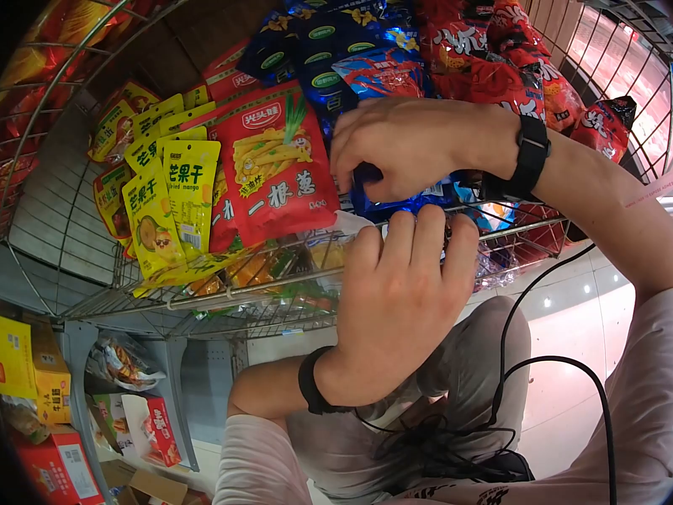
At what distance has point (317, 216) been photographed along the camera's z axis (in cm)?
31.5

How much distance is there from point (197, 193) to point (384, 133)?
0.266 metres

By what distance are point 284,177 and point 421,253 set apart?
21.1cm

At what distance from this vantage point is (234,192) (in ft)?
1.042

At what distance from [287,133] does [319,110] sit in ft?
0.171

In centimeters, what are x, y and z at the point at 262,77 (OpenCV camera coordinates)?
(-12.2, -27.4, 32.8)

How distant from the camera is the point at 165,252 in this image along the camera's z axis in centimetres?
33.8

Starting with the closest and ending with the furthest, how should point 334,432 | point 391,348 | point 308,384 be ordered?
point 391,348 → point 308,384 → point 334,432

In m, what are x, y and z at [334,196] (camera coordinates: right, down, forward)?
(-0.003, -0.070, 0.320)

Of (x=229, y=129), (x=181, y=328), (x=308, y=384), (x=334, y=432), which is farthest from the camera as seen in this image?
(x=181, y=328)

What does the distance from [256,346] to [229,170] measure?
0.846 metres

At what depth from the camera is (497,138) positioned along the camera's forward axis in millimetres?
146

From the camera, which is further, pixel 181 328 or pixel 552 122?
pixel 181 328

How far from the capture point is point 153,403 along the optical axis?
18.25 inches

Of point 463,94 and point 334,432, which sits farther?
point 334,432

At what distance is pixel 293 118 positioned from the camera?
314 millimetres

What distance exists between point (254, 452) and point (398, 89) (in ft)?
1.607

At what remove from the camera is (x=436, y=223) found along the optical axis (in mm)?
160

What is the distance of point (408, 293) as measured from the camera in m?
0.155

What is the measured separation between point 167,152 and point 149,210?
96 mm

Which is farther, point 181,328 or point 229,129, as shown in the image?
point 181,328

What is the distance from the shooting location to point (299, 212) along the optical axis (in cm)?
30.8

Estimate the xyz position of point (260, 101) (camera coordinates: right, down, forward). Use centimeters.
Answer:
(-11.4, -21.9, 31.8)
